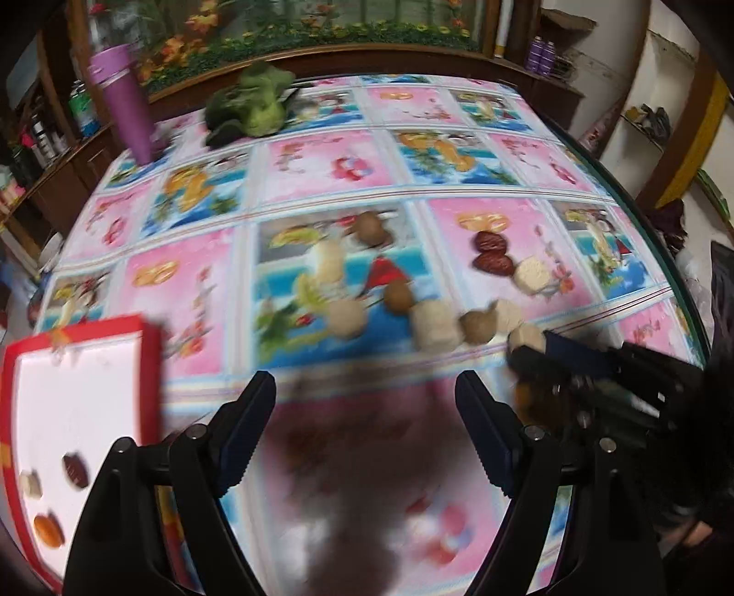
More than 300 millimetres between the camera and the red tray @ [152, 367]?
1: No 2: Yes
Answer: 1
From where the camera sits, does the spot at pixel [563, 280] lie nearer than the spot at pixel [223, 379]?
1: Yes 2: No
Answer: 2
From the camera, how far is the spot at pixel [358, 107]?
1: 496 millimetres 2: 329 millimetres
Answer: 2
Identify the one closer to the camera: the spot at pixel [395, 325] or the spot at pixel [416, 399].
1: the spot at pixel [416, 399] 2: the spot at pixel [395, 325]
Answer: 1
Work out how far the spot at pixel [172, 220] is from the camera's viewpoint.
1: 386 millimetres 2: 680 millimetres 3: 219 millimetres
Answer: 3
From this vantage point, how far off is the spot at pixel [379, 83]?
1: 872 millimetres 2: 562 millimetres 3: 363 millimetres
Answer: 3
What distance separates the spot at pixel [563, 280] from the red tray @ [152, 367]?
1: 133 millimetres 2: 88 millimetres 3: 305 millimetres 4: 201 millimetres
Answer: 3
